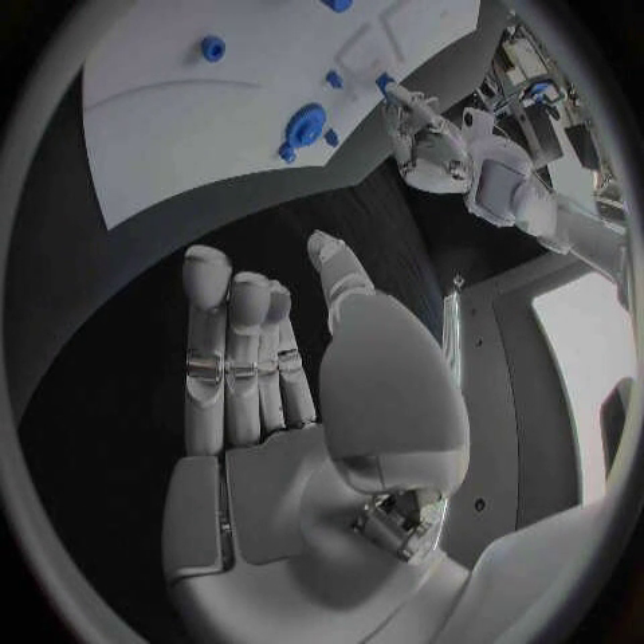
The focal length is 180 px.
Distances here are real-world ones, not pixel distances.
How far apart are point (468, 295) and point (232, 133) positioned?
306.9 cm

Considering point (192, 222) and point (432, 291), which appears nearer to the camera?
point (192, 222)

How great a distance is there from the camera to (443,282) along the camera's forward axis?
7.805ft

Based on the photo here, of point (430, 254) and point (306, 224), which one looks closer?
point (306, 224)

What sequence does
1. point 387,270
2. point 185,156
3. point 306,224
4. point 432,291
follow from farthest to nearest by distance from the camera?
1. point 432,291
2. point 387,270
3. point 306,224
4. point 185,156

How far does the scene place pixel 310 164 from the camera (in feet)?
1.017

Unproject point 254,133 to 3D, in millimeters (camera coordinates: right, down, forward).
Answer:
(-72, -173, 157)

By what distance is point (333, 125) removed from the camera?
0.233 meters

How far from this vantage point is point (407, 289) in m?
1.613

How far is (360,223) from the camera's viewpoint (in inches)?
48.94

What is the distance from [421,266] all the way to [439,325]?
2.487 ft

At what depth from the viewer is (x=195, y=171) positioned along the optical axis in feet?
0.466

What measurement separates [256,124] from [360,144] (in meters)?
0.335

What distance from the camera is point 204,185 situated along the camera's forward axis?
6.96 inches

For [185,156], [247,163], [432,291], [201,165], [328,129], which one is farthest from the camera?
[432,291]

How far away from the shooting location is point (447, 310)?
2.305 m

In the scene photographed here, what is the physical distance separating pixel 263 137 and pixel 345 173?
41.5cm

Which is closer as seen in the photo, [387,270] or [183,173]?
[183,173]

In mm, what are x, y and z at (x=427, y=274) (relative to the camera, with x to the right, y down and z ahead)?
(1422, -489, 2066)

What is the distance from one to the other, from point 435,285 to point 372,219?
1543 mm

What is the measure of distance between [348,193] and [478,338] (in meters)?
2.003

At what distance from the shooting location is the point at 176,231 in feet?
0.655

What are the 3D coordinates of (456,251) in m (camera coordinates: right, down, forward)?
(1.995, -0.802, 2.071)
